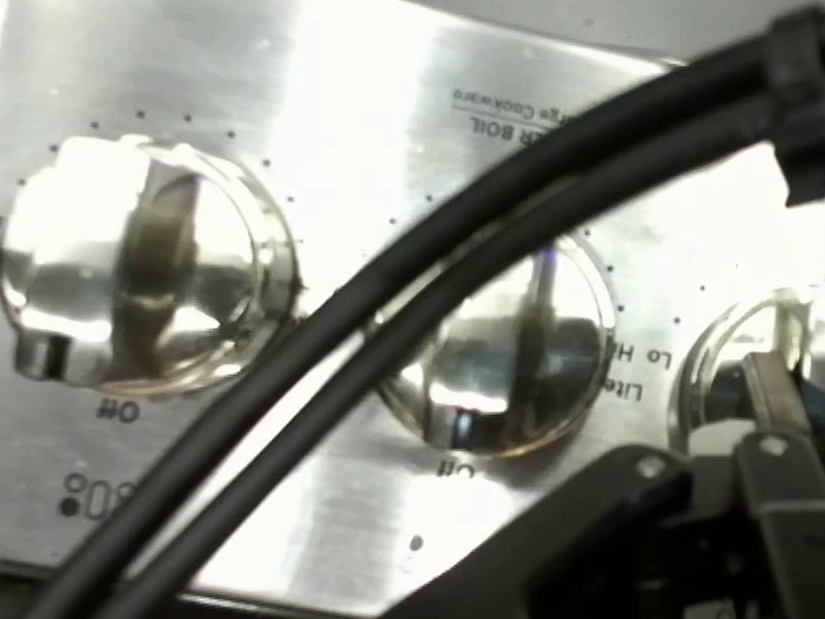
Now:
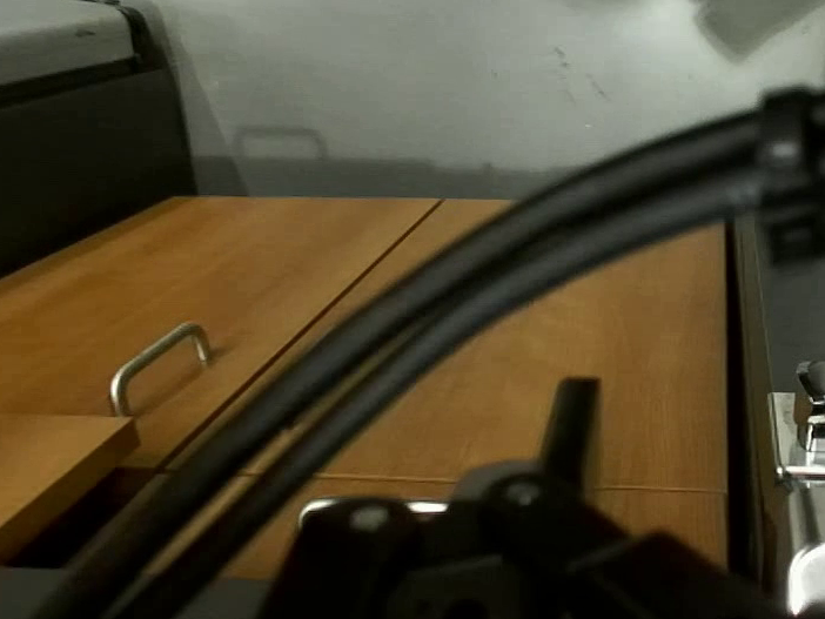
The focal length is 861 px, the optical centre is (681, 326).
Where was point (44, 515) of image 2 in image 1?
out of view
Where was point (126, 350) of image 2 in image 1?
out of view
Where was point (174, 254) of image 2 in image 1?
out of view
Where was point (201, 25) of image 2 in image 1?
out of view
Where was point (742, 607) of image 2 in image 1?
on the gripper
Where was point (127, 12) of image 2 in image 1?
out of view
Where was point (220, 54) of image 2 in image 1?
out of view
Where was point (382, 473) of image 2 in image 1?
out of view
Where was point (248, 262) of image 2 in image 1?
out of view
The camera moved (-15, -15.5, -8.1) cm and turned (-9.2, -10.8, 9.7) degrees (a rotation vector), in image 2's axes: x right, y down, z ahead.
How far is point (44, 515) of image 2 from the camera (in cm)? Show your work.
Match in image 1: out of view, so can't triangulate
Estimated depth ≈ 44.6 cm
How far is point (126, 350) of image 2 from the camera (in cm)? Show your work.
Match in image 1: out of view, so can't triangulate
Estimated depth ≈ 70.8 cm
